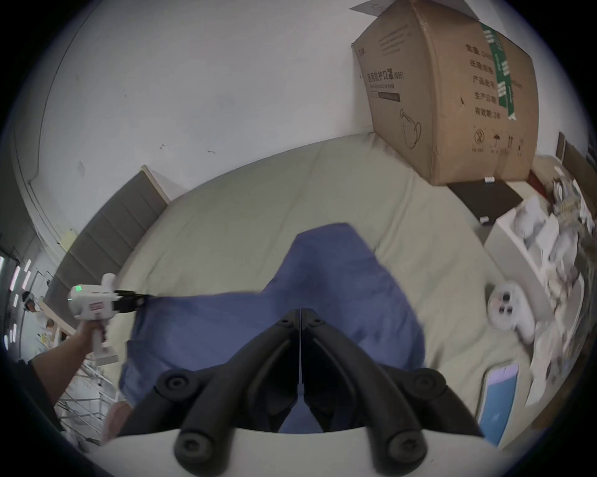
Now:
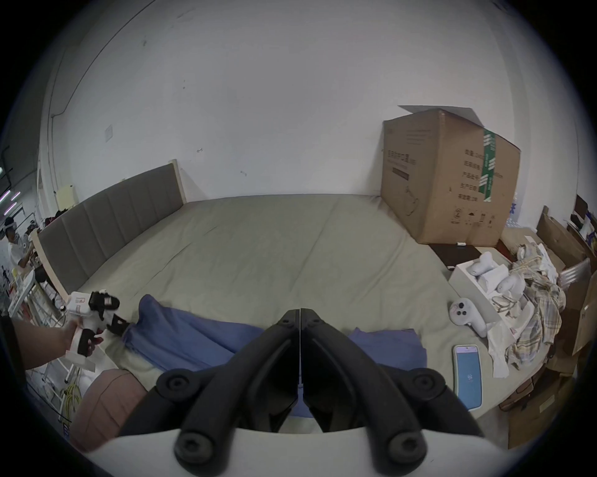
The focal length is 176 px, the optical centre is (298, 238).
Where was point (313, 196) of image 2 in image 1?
[292, 152]
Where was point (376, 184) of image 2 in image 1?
[366, 119]
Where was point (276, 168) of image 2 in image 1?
[243, 134]
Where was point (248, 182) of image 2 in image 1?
[219, 159]
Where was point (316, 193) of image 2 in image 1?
[296, 147]
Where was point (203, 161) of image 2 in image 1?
[170, 156]
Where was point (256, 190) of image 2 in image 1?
[231, 164]
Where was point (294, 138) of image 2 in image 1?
[250, 94]
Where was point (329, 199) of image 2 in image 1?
[310, 150]
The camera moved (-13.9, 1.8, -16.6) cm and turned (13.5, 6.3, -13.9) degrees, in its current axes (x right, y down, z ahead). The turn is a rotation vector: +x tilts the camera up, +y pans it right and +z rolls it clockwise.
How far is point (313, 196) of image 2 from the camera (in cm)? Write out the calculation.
Match in image 1: (292, 152)
Lens distortion: too large to triangulate
Depth ≈ 108.5 cm
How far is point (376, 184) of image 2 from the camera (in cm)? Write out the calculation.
Match in image 1: (366, 119)
Lens distortion: too large to triangulate
Depth ≈ 107.0 cm
